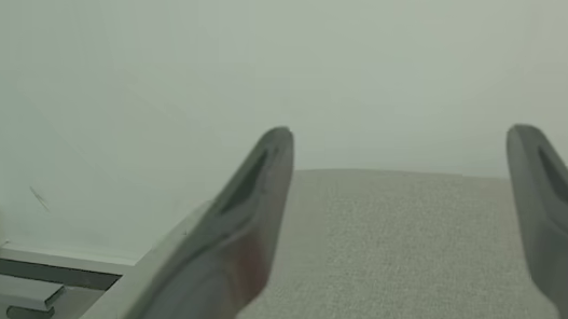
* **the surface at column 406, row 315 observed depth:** 12.9 inches
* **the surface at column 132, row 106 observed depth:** 32.0 inches
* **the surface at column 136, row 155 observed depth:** 33.2 inches
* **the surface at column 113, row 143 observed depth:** 33.5 inches
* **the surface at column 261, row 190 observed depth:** 3.5 inches
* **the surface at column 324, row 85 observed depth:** 27.1 inches
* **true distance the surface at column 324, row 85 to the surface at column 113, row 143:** 14.0 inches
